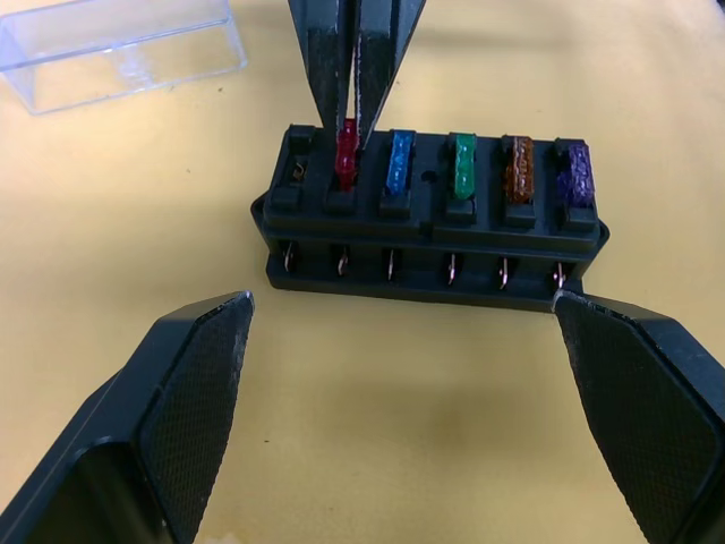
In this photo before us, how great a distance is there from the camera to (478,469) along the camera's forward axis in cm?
11.3

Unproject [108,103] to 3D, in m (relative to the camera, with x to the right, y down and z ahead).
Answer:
(-0.108, -0.071, 0.193)

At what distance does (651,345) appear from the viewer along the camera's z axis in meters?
0.068

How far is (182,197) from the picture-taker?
6.54 inches

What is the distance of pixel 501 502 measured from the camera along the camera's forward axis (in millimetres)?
108

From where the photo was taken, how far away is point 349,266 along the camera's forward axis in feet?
0.450

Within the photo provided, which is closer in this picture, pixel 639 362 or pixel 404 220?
pixel 639 362

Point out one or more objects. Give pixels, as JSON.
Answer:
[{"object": "clear cover", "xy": [119, 45]}]

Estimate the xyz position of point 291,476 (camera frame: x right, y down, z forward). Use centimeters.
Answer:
(-1.8, 5.6, 11.7)

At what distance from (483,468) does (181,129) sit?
0.167m

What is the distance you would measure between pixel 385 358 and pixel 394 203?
0.046 metres

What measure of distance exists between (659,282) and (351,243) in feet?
0.324

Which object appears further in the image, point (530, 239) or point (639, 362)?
point (530, 239)

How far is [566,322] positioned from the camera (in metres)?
0.097

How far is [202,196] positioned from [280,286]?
0.051 meters

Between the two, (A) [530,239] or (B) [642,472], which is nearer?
(B) [642,472]

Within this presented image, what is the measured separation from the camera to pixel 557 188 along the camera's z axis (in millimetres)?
124

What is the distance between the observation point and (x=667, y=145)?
16.6 centimetres
